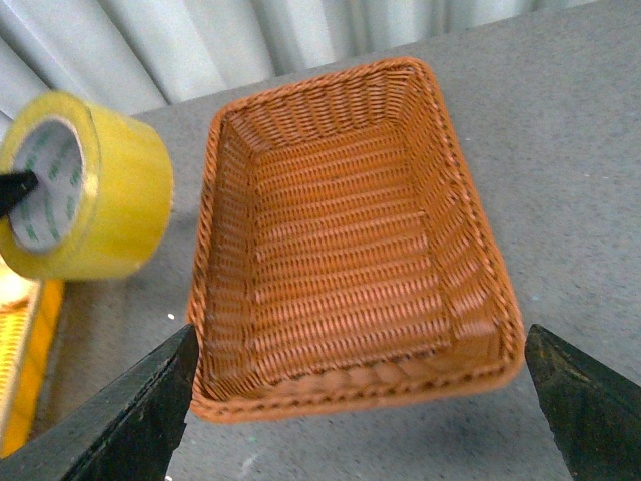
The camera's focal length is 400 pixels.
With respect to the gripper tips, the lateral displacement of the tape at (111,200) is five inches to the left.
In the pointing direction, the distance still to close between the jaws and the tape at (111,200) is five inches.
